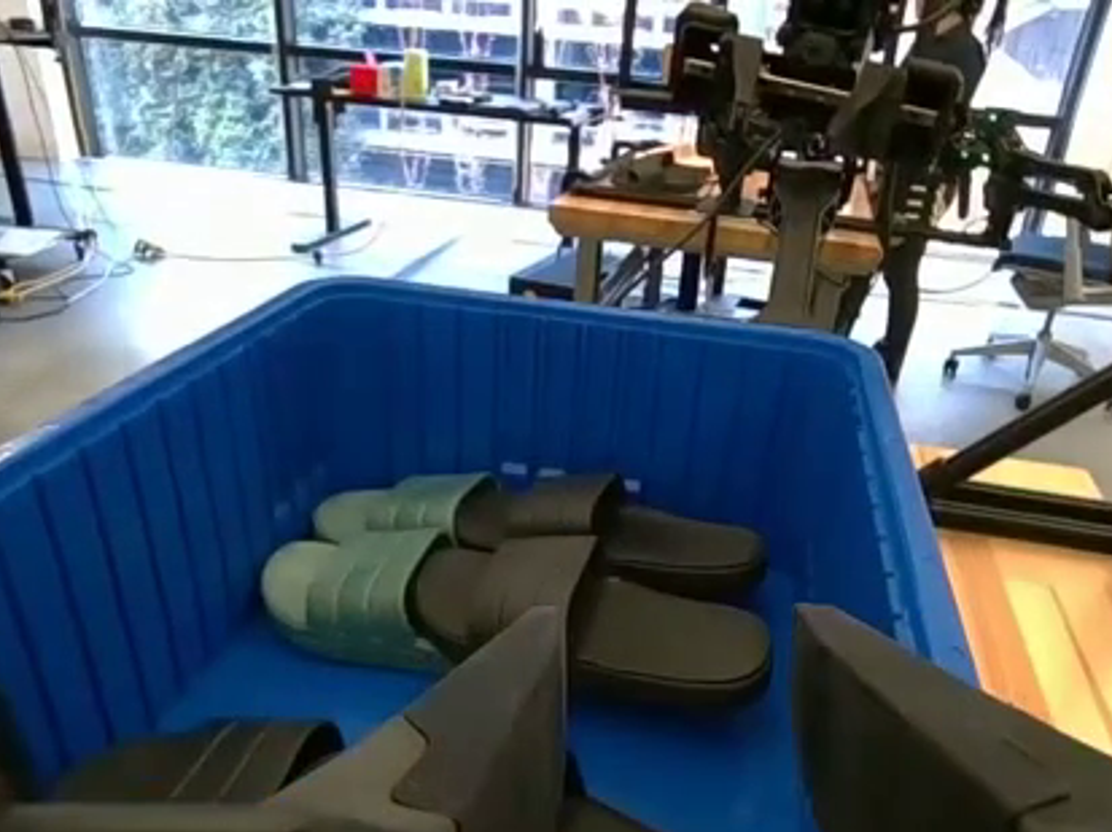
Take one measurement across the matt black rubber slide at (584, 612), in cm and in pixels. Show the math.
Physical size ≈ 23.4 cm
Edge pixels: (419, 574), (768, 656)
Size in pixels = √((768 - 419)² + (656 - 574)²) = 359 px
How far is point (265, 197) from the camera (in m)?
5.308
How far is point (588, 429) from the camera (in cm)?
68.7
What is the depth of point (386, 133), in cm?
518.4
